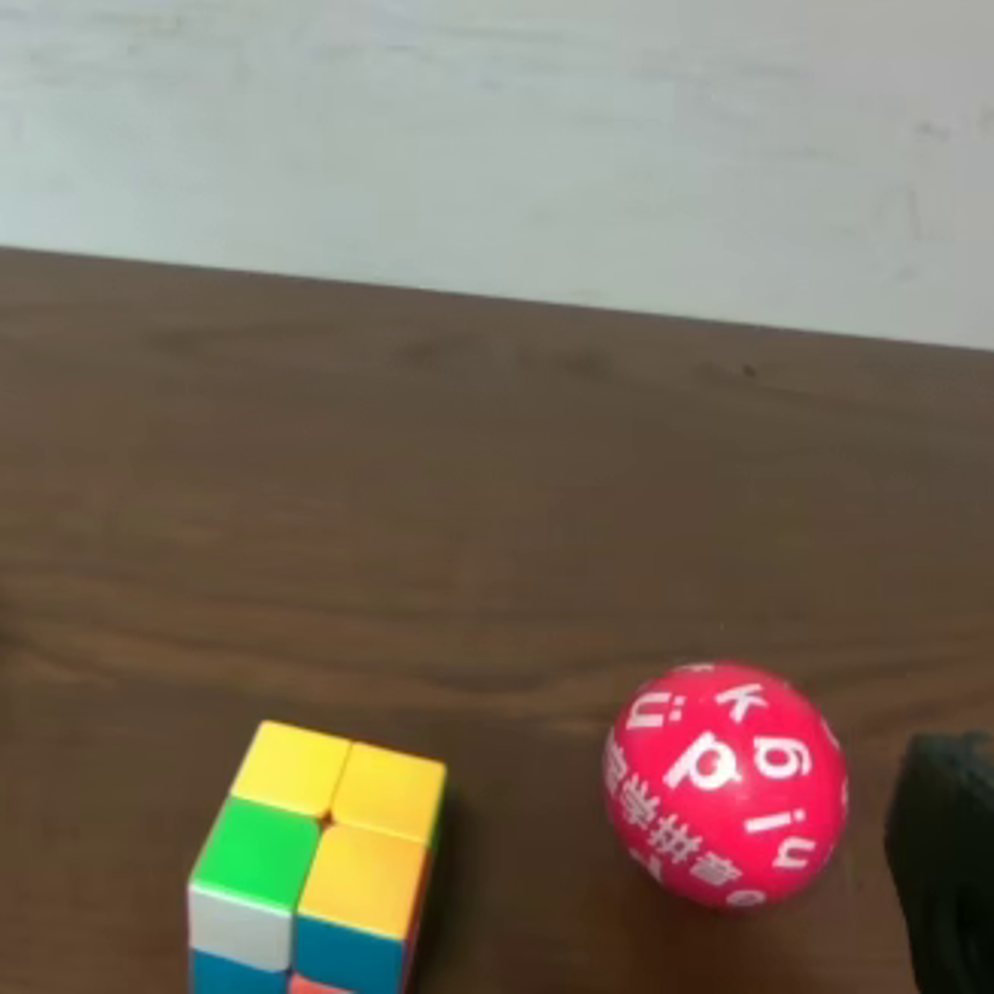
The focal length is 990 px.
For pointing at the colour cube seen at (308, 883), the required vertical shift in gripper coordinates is down.
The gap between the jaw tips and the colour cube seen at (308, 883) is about 13.4 centimetres.
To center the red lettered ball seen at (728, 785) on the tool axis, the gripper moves 7.7 centimetres right and 10.5 centimetres down.
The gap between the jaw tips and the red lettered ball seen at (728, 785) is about 17.3 centimetres.
